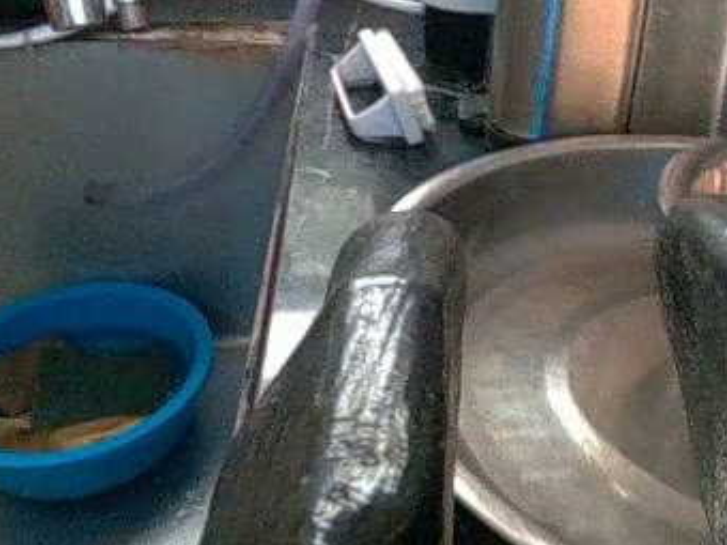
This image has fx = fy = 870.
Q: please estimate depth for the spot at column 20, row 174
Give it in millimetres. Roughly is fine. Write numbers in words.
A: Five hundred thirty-five millimetres
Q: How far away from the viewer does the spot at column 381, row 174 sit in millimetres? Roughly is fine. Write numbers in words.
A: Three hundred twenty-eight millimetres
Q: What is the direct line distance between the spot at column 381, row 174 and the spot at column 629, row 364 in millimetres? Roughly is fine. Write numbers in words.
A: One hundred thirty-five millimetres
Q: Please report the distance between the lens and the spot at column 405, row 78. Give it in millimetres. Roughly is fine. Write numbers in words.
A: Three hundred fifty millimetres
